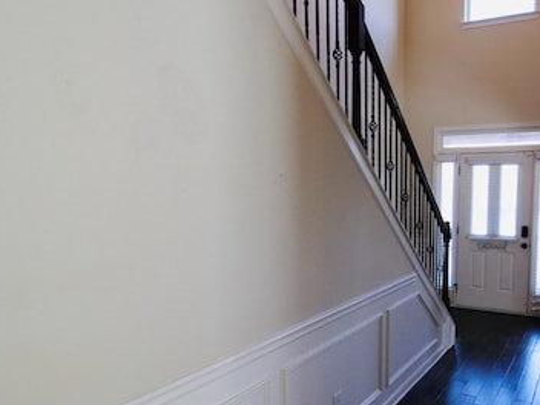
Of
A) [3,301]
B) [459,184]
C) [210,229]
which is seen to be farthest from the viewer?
[459,184]

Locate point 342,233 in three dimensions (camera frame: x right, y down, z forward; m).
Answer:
(0.39, 0.17, 2.28)

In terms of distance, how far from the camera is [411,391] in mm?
3091

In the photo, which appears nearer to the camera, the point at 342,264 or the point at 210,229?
the point at 210,229

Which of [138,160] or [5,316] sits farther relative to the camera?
[138,160]

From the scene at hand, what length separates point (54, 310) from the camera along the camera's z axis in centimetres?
118

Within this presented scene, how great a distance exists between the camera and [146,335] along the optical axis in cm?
137

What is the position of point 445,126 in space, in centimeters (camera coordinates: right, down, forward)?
(229, -99, 548)

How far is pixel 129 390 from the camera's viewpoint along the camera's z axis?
4.37ft

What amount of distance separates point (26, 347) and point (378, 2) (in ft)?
17.3

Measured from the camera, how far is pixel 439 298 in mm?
3833

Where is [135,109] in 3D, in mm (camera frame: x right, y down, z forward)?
(-360, -255, 1348)

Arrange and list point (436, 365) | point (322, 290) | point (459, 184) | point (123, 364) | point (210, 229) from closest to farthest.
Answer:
point (123, 364) < point (210, 229) < point (322, 290) < point (436, 365) < point (459, 184)

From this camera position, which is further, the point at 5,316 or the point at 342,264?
the point at 342,264

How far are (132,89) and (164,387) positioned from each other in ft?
2.93

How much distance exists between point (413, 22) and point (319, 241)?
481 centimetres

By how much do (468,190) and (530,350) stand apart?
220cm

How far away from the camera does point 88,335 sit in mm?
1246

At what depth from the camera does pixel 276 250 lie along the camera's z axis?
1844mm

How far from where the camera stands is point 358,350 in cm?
249

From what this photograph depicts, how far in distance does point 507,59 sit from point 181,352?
5.26 meters

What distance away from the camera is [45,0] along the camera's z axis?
1169mm

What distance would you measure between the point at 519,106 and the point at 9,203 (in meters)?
5.37
